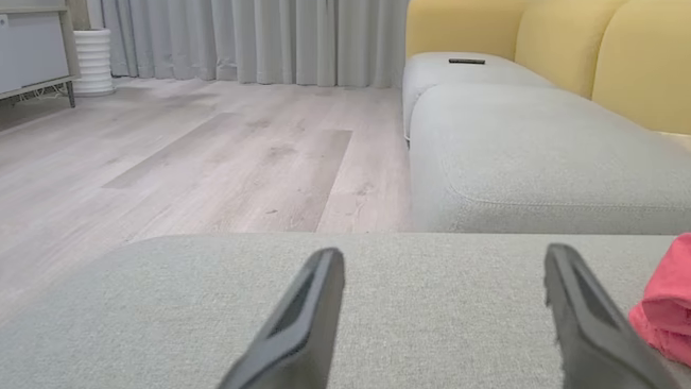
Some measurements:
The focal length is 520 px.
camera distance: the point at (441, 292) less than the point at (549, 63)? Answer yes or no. yes
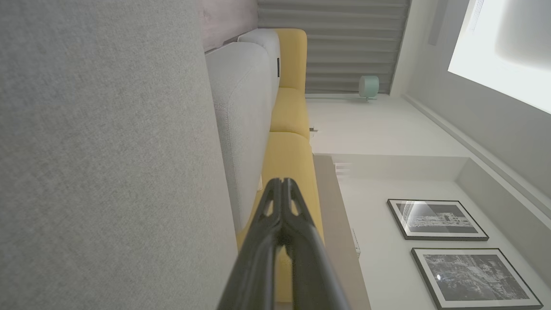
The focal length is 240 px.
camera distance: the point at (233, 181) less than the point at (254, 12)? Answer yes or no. yes
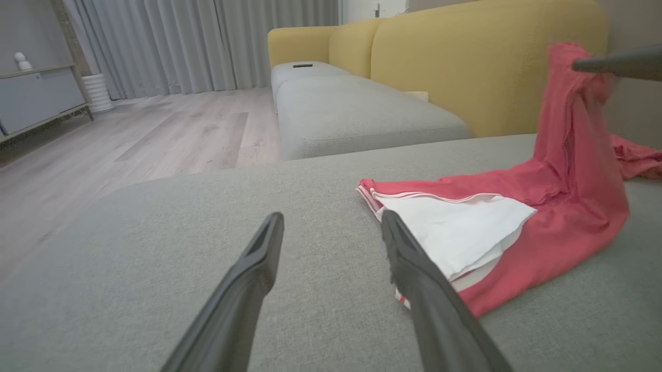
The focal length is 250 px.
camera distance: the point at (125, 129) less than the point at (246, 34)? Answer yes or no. yes
